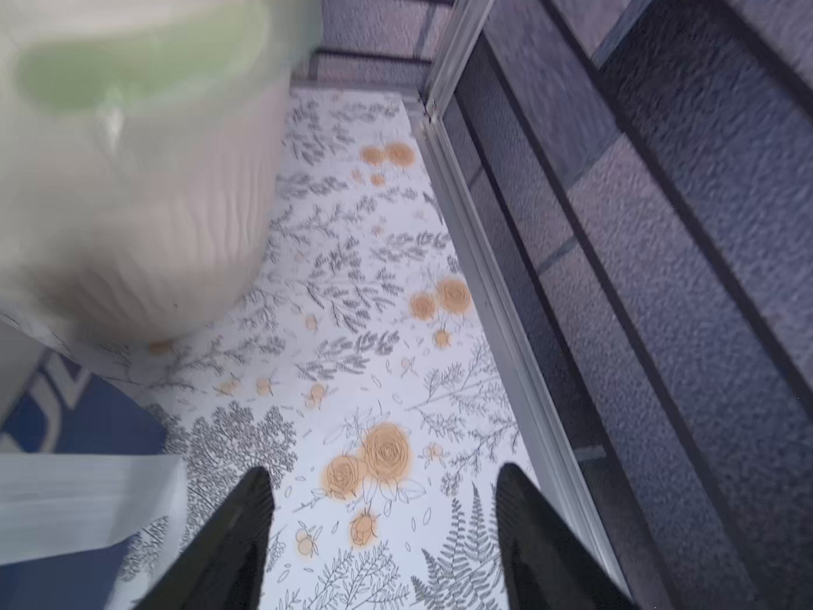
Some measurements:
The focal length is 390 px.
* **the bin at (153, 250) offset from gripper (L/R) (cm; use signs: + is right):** -13
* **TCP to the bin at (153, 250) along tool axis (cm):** 14
